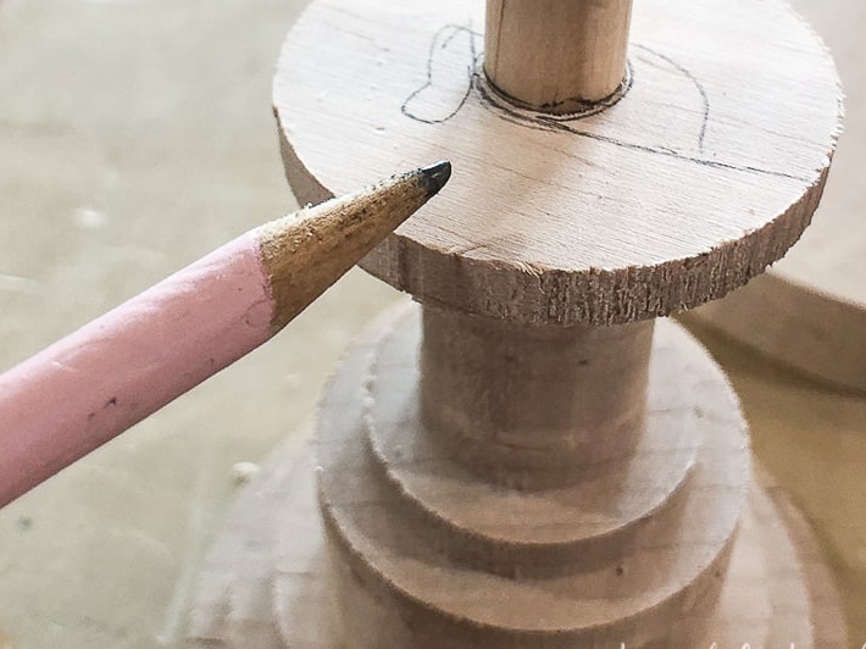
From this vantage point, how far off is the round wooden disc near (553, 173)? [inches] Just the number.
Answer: 5.8
